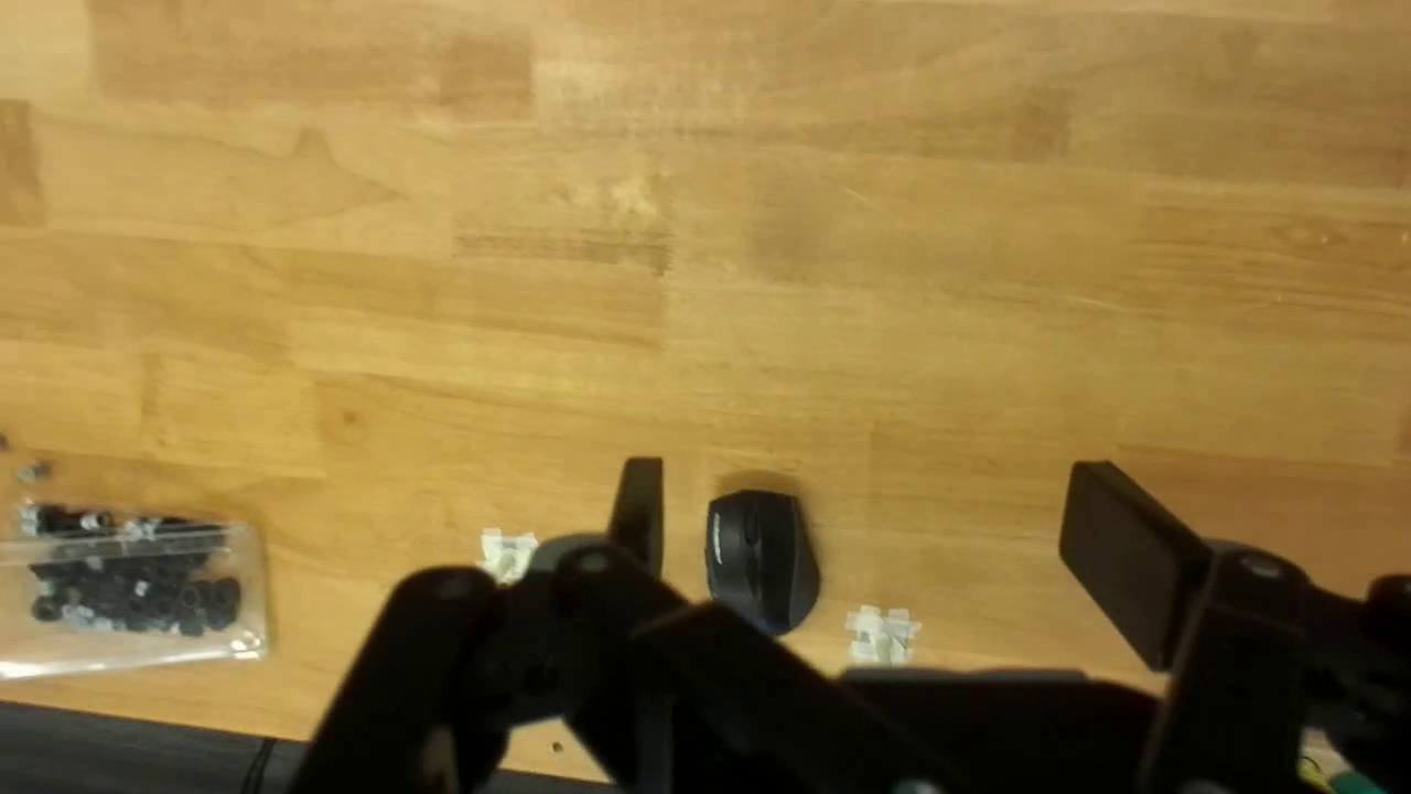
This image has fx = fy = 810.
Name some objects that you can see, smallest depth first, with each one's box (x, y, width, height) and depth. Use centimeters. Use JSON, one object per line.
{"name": "black computer mouse", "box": [706, 490, 114, 145], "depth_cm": 49.7}
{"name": "white tape piece", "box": [845, 605, 75, 61], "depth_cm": 53.5}
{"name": "white tape piece", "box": [478, 528, 61, 56], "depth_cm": 55.2}
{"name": "small black plastic part", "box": [211, 578, 30, 32], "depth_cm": 57.7}
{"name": "clear plastic container", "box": [0, 504, 269, 175], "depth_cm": 57.8}
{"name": "small black plastic part", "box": [149, 593, 28, 38], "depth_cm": 58.0}
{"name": "small black plastic part", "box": [31, 597, 31, 26], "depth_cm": 58.6}

